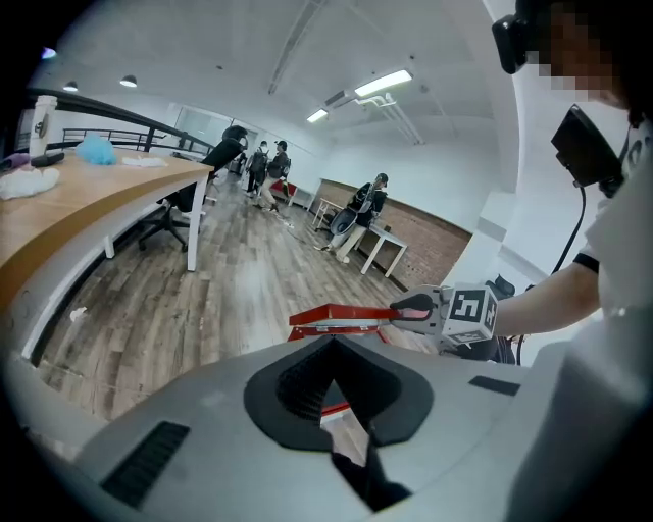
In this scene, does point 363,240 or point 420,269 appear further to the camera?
point 363,240

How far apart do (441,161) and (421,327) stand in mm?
3309

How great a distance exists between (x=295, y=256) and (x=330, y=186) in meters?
3.986

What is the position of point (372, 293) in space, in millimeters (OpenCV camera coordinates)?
(589, 438, 2069)

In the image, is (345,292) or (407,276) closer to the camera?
(345,292)

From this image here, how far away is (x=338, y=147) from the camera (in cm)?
488.9

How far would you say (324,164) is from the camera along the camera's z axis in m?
5.353

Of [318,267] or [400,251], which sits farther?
[400,251]

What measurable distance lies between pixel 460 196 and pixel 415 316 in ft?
9.007

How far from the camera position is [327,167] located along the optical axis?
5.294 metres

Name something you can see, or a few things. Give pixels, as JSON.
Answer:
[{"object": "raised lid", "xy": [337, 318]}]

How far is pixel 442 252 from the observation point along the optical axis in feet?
7.186

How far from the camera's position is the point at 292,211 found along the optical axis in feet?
14.818

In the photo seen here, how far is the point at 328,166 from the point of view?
523.6cm

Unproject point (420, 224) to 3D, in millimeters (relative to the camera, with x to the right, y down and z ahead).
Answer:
(1641, -666, 2534)

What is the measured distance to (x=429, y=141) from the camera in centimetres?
234.4

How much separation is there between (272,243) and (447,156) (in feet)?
10.941

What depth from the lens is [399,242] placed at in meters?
2.545
